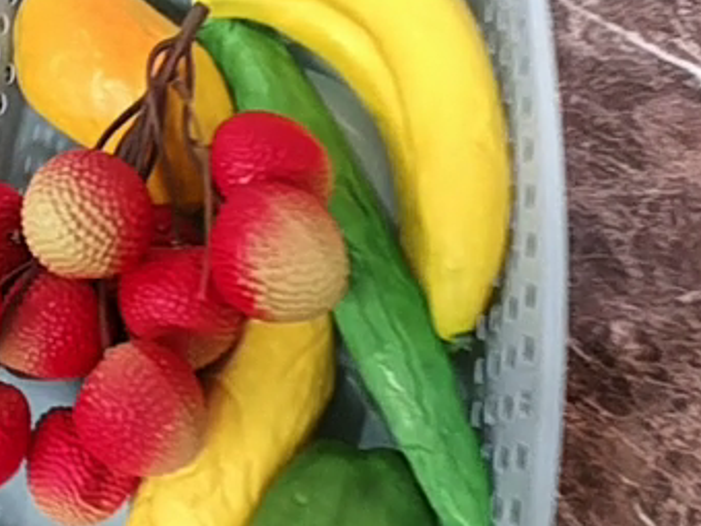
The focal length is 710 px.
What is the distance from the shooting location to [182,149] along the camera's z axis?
0.23 metres

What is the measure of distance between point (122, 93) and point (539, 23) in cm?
14.1

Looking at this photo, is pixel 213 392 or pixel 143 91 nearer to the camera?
pixel 213 392

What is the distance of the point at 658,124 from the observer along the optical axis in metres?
0.30

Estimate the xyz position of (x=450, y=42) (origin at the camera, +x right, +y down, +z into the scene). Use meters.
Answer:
(0.033, -0.069, 0.215)

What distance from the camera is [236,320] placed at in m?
0.20

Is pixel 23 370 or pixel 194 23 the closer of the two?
pixel 23 370

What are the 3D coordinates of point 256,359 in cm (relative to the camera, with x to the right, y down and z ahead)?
(-2.8, 2.9, 21.1)

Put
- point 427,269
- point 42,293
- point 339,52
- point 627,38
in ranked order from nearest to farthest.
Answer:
point 42,293
point 427,269
point 339,52
point 627,38

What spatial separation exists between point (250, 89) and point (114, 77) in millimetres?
49

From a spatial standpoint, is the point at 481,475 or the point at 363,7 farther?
the point at 363,7

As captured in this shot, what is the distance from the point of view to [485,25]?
0.870 feet

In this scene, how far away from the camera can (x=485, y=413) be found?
0.22 m

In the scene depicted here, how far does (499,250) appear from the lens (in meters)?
0.21

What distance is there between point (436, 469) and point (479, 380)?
0.04 metres

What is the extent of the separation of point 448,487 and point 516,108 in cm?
11.8

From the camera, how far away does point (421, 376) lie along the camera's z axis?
8.19 inches

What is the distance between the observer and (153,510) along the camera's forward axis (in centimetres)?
19.6

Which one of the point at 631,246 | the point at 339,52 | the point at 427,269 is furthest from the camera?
the point at 631,246

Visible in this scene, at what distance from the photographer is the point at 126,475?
0.643 feet

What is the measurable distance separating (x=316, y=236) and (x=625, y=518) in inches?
6.72

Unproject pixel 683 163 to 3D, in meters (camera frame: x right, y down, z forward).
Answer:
(0.150, -0.043, 0.292)
